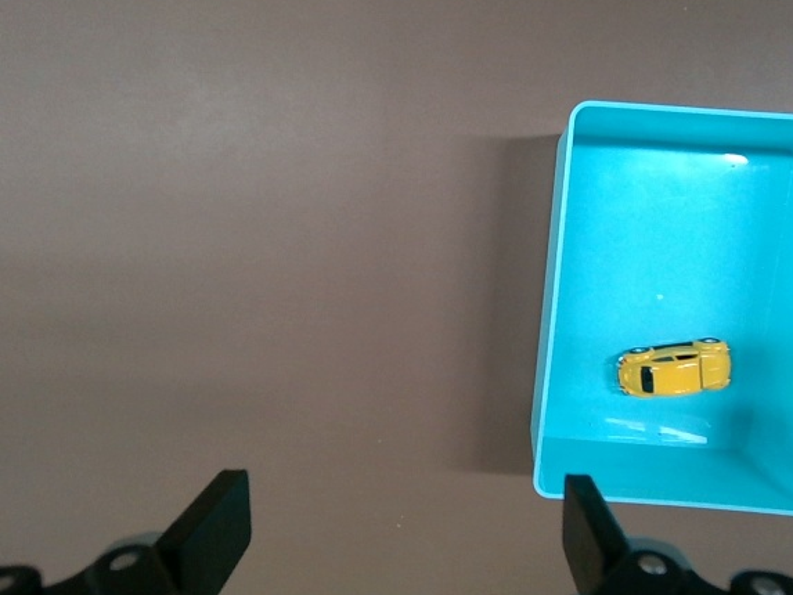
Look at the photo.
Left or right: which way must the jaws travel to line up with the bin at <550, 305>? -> Right
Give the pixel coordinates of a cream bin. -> Cream bin not found
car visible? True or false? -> True
